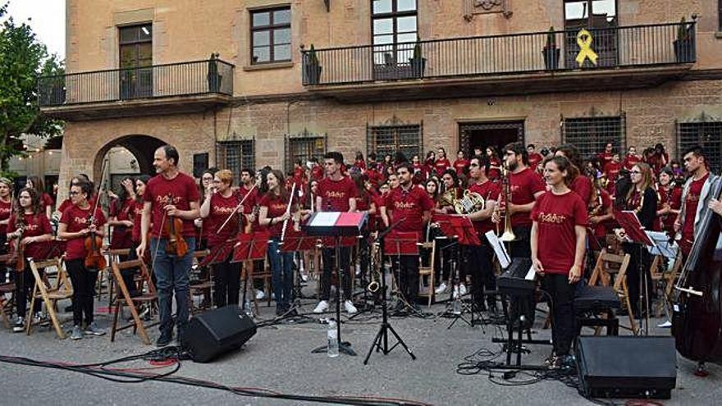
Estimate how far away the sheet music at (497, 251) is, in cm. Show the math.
Endpoints: (489, 230), (508, 267)
True size ≈ 41.3 cm
Size in pixels = √((508 − 489)² + (267 − 230)²) = 42 px
Focal length ≈ 640 px
Depth = focal length × true size / size in pixels = 640 × 41.3 / 42 = 629.3 cm
